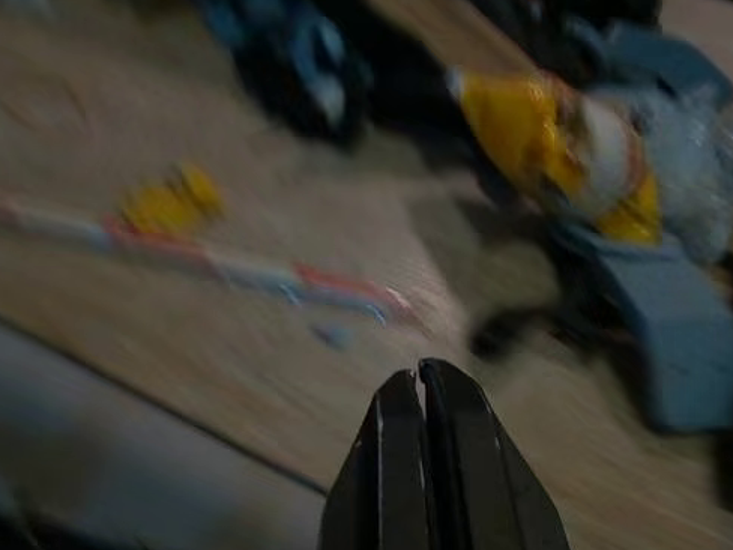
Camera distance of the surface at x=410, y=395? Roughly is fine.
Answer: roughly 88 mm
The surface at x=712, y=293 is further than the surface at x=379, y=441 by how much? Roughly is fine.
Answer: roughly 167 mm
the depth at the surface at x=32, y=328? Roughly is fine.
Answer: roughly 244 mm
For this image, determine the depth of the surface at x=203, y=332. Roughly is fine.
Answer: roughly 251 mm
Could you estimate how far the surface at x=280, y=420 is from the camera? Roughly is fine.
Answer: roughly 229 mm
Quick one: depth of the surface at x=679, y=456? Roughly is fine.
Answer: roughly 228 mm
